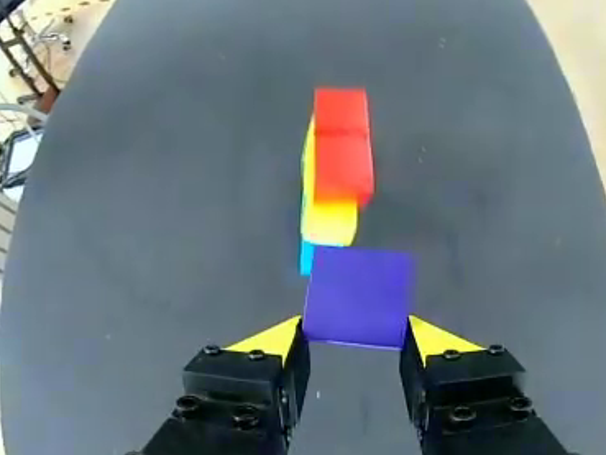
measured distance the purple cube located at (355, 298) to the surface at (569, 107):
43.1 cm
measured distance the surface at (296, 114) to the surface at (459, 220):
18.5 cm
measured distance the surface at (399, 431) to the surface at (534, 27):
56.8 cm
